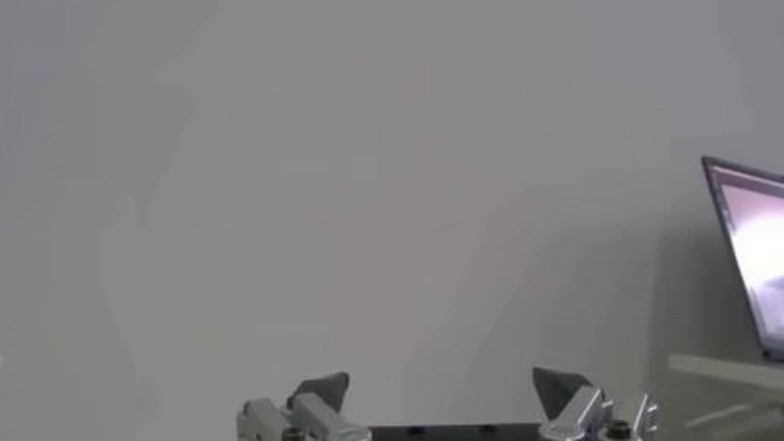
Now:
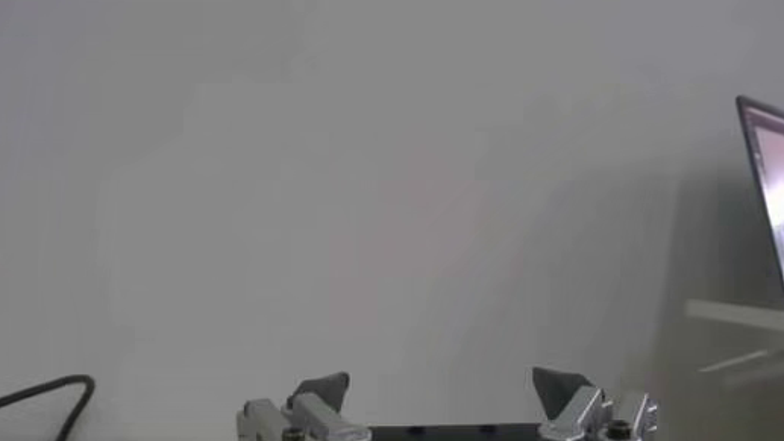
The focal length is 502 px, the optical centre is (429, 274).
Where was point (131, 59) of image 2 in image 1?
[132, 157]
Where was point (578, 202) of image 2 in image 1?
[558, 263]
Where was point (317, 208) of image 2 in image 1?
[306, 282]
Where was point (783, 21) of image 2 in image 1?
[743, 83]
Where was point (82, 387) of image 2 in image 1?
out of view
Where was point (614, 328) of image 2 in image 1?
[603, 383]
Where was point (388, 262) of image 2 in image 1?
[376, 331]
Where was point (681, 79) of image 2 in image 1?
[650, 142]
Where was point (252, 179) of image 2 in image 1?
[244, 259]
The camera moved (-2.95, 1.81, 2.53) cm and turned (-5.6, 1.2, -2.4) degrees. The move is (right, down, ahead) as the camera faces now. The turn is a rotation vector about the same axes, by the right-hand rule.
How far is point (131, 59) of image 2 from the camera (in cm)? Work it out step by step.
Same point in image 1: (132, 157)
Lens distortion: small
With the camera's turn undone = (132, 157) rotated by (5.6, -1.2, 2.4) degrees = (115, 89)
Parallax in y = 89 - 59 = 30 px
Pixels from centre = 89 - 274 = -185 px
Depth = (focal length × move down - pixels from centre × move ahead) / parallax = (502 × 1.81 - (-185) × 2.53) / 30 = (908.62 - (-468.05)) / 30 = 1376.67 / 30 = 45.9 cm
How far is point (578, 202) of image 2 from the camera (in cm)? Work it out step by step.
Same point in image 1: (558, 263)
Lens distortion: small
With the camera's turn undone = (558, 263) rotated by (5.6, -1.2, 2.4) degrees = (549, 219)
Parallax in x = 549 - 578 = -29 px
Pixels from centre = 549 - 429 = 120 px
Depth = (focal length × move right - pixels from centre × move ahead) / parallax = (502 × (-2.95) - 120 × 2.53) / (-29) = (-1480.9 - 303.6) / (-29) = -1784.5 / (-29) = 61.5 cm
